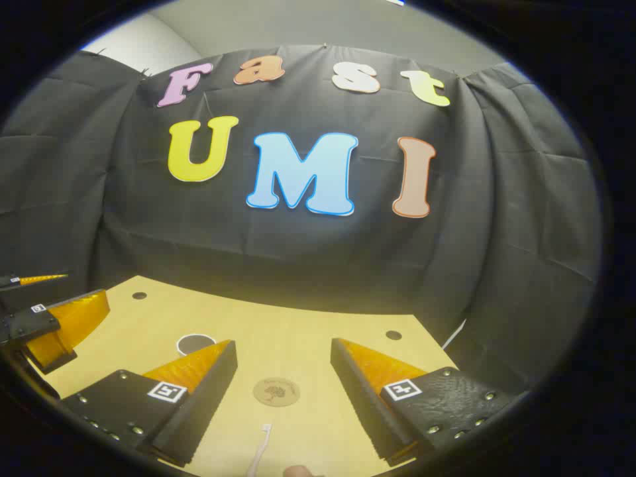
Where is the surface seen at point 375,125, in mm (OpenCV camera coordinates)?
(224, -460, 654)

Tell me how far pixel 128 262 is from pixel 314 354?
935 millimetres

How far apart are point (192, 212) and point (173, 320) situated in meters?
0.467

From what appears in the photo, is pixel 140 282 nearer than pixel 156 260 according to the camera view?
Yes

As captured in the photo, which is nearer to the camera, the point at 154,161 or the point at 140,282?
the point at 140,282

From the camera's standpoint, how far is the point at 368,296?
2.418ft

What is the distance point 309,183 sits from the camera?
69.0 cm

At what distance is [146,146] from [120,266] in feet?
2.235

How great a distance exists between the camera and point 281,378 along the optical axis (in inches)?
13.43

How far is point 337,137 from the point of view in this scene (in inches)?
26.19

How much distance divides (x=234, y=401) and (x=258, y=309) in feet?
1.318

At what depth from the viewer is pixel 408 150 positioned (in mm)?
655

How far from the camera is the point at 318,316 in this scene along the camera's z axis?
655 mm

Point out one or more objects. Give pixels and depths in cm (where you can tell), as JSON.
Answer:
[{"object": "toothbrush", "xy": [261, 450]}, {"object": "round coaster", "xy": [276, 391], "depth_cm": 29.9}]

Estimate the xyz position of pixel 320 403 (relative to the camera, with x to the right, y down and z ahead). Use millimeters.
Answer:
(21, 348, 285)

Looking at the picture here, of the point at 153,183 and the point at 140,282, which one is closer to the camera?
the point at 140,282

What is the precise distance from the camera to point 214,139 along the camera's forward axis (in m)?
0.688

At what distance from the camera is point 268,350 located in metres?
0.435
